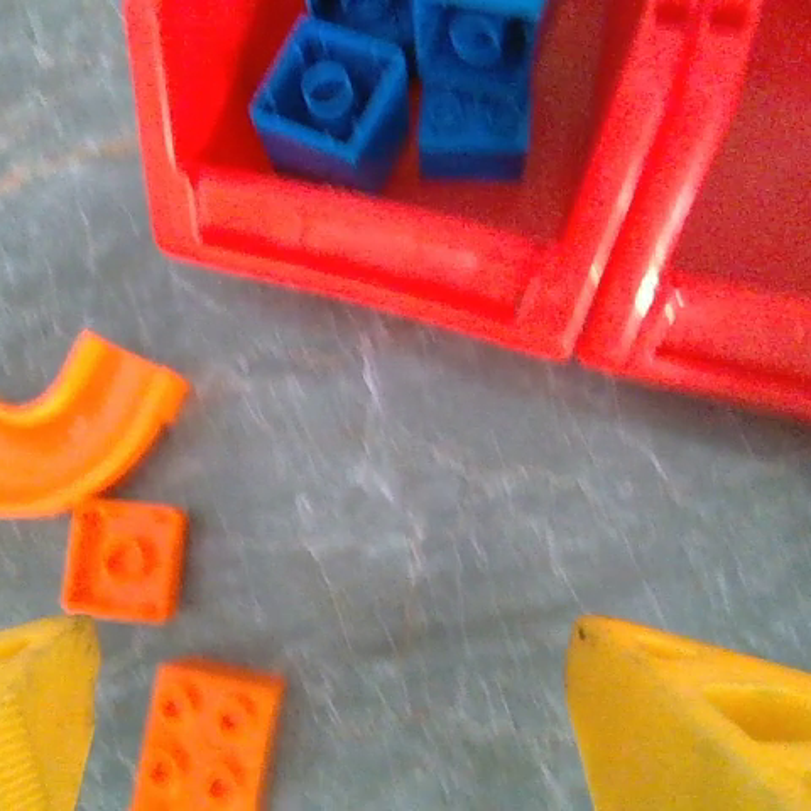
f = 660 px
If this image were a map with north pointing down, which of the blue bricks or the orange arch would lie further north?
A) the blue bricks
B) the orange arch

B) the orange arch

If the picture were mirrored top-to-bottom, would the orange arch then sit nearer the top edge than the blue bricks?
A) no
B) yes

B) yes

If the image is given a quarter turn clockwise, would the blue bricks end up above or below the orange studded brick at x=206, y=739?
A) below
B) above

A) below

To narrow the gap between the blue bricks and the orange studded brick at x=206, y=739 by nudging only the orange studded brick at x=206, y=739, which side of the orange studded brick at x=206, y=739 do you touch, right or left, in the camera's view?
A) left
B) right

A) left

